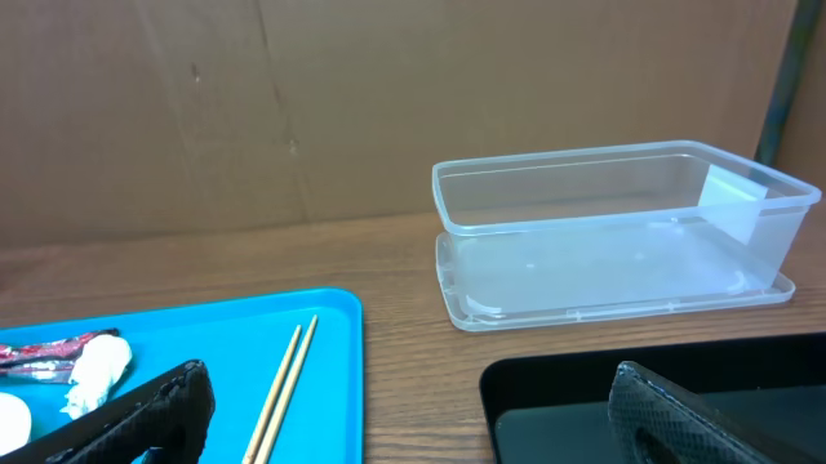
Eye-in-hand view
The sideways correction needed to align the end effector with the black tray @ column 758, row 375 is 9.8 in to the right.
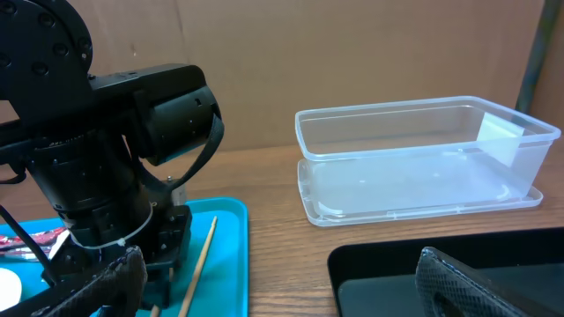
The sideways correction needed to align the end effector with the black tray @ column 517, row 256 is 9.8 in to the right.
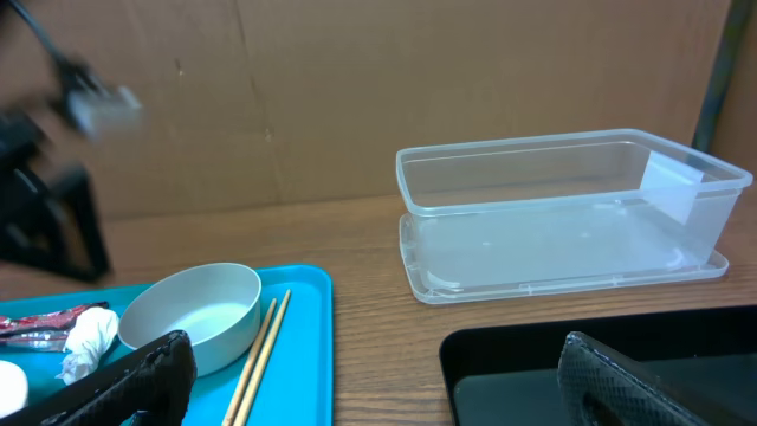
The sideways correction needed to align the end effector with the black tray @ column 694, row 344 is 9.8 in to the right.
